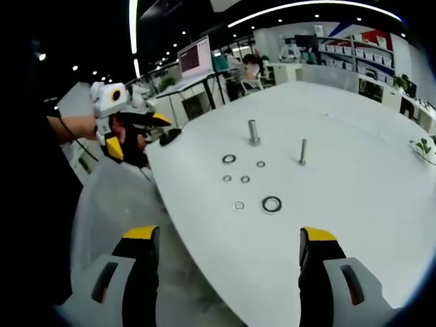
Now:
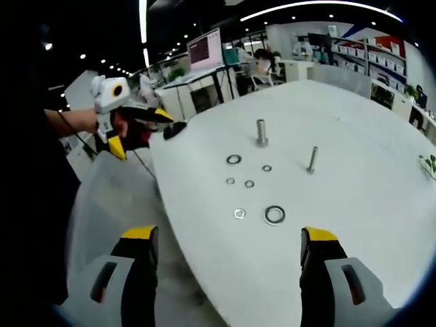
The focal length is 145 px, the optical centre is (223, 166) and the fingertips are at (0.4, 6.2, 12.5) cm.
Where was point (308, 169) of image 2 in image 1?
[299, 161]
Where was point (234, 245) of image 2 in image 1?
[235, 236]
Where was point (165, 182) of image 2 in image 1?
[164, 185]
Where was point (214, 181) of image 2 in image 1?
[212, 180]
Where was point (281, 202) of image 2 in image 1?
[277, 193]
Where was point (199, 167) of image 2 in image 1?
[196, 168]
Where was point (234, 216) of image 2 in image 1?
[233, 208]
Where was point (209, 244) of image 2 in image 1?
[211, 238]
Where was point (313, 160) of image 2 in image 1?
[304, 152]
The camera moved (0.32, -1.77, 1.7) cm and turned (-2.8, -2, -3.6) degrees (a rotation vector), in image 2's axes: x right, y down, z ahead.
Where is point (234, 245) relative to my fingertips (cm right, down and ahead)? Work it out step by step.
Match in image 1: (235, 236)
Lens distortion: too large to triangulate
Depth ≈ 18.9 cm
Right of the camera ≈ 1.7 cm
Down from the camera ≈ 11.5 cm
Offset = (right, down, depth) − fingertips = (1.7, 11.5, 18.9) − (0.4, 6.2, 12.5) = (1.3, 5.3, 6.4) cm
Would the fingertips close on that exact spot? no
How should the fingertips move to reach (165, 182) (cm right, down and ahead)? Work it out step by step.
Match in image 1: (164, 185)
Lens distortion: small
Without the rotation = (164, 185) rotated by (2.8, 2, 3.6) degrees = (169, 174)
Shift in y = 174 − 182 = -8 px, too small to triangulate
Depth ≈ 32.5 cm
Right of the camera ≈ -13.6 cm
Down from the camera ≈ 3.8 cm
Offset = (right, down, depth) − fingertips = (-13.6, 3.8, 32.5) − (0.4, 6.2, 12.5) = (-14.0, -2.4, 20.0) cm
Would the fingertips close on that exact spot? no
